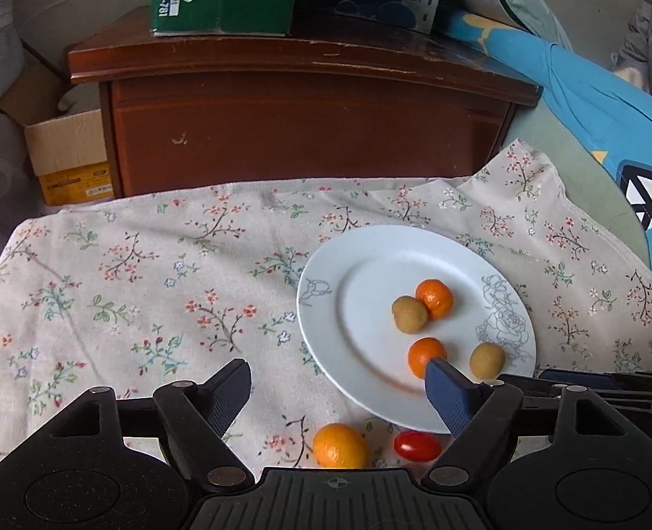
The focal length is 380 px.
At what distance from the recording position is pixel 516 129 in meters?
0.421

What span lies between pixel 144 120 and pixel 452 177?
36.0 centimetres

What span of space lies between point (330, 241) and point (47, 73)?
23.82 inches

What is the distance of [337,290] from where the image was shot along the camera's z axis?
298mm

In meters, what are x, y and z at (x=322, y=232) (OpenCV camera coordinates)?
(-0.003, -0.030, 0.354)

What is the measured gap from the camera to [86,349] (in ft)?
0.756

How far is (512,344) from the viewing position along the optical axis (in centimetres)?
28.4

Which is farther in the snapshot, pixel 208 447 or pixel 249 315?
pixel 249 315

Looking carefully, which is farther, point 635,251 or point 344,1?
point 344,1

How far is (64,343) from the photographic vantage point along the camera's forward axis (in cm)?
22.8

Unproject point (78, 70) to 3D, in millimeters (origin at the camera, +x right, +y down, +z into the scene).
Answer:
(-200, -157, 228)

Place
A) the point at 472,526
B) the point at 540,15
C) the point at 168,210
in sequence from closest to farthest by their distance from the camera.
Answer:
the point at 472,526 < the point at 168,210 < the point at 540,15

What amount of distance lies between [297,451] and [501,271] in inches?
10.65

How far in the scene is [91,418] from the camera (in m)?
0.077

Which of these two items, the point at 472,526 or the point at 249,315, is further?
the point at 249,315

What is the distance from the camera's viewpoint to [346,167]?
1.314 ft

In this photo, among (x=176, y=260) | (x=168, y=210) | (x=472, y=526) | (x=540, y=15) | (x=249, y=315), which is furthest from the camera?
(x=540, y=15)

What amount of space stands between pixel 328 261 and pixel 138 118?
21.1 centimetres

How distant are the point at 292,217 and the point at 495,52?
1.211 ft

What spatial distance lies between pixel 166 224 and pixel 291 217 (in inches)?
4.67

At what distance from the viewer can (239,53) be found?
0.862ft

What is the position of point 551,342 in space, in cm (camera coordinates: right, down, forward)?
(20.8, 7.1, 30.2)

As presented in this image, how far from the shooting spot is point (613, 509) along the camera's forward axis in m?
0.039
